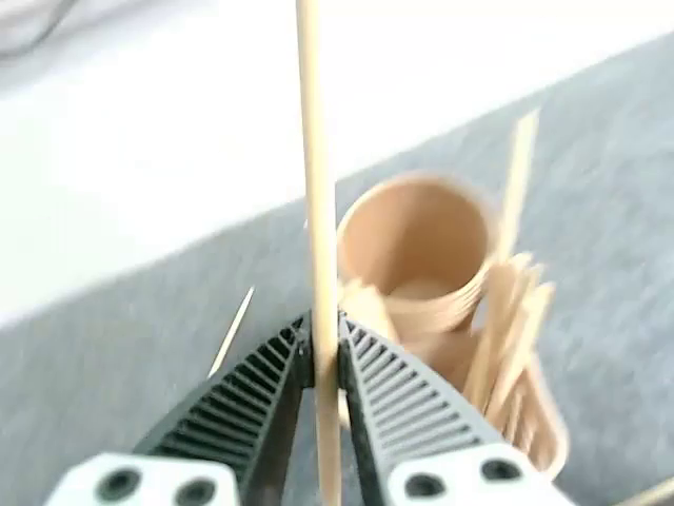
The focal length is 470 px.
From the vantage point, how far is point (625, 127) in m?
0.477

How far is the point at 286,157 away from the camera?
492mm

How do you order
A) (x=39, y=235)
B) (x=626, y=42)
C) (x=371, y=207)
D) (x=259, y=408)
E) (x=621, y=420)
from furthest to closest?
(x=626, y=42) > (x=39, y=235) > (x=621, y=420) > (x=371, y=207) > (x=259, y=408)

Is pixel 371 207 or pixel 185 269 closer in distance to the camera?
pixel 371 207

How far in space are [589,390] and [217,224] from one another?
1.241 ft

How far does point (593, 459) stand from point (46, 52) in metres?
0.476

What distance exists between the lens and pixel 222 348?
0.421 m

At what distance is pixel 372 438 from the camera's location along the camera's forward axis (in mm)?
85

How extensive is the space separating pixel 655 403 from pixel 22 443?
49.2cm

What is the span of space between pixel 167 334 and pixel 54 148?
18.9 cm

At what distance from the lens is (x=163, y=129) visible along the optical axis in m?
0.429

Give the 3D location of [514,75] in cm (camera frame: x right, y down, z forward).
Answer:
(19.4, -19.3, 52.3)

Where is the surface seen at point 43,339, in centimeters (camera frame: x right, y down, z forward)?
(-29.4, 8.8, 47.8)

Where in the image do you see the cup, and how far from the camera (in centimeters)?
(418, 248), 27.3 centimeters

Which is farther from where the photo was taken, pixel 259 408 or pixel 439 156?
pixel 439 156

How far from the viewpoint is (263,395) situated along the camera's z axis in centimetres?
10.1

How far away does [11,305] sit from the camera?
49.5 cm

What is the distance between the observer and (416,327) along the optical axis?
230mm

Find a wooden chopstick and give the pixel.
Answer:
(313, 158)
